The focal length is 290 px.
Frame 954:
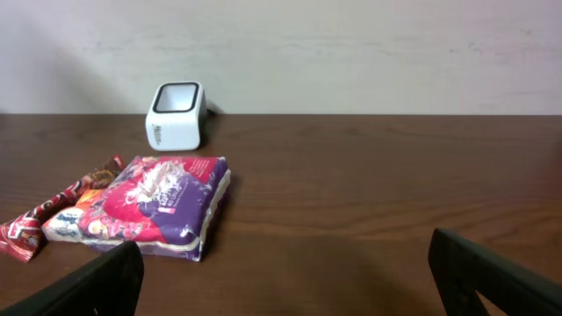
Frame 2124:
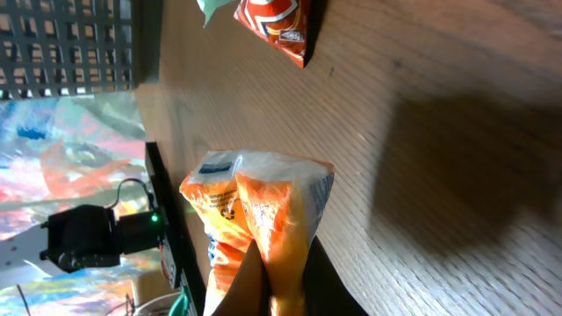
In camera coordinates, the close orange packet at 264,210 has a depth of 7.4 cm.
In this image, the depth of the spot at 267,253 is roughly 7.3 cm.
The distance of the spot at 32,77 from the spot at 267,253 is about 49.7 cm.
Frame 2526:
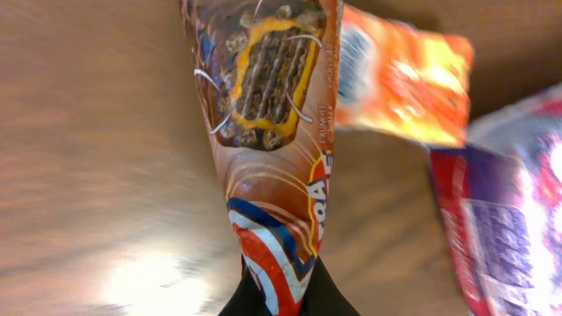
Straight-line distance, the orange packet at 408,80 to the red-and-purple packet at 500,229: 8.1 cm.
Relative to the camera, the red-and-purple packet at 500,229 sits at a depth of 13.1 cm.
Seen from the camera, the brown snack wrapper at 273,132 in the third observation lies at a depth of 6.7 cm.
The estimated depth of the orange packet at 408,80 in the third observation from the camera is 13.0 cm.
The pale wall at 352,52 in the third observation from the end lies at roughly 54.0 cm from the camera.
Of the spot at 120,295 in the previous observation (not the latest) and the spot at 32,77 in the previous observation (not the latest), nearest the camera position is the spot at 32,77 in the previous observation (not the latest).
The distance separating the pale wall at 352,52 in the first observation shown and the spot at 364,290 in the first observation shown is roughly 42.8 cm.
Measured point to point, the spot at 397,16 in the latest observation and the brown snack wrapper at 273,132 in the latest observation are 13.5 cm apart.
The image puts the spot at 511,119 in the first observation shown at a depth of 56.5 cm.
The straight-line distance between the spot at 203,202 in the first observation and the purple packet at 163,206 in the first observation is 4.0 cm.
